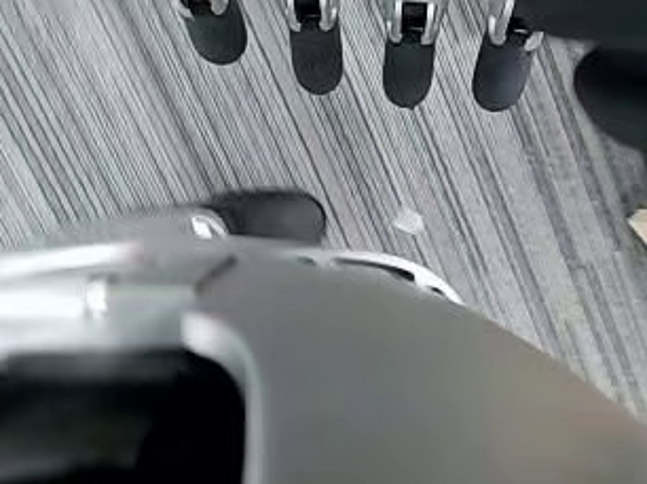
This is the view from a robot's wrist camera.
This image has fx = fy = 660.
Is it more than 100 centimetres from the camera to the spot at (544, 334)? no
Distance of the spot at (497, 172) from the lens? 62.3 centimetres
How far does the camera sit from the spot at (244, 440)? 8.0 centimetres
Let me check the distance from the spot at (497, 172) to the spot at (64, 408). 57.7 centimetres
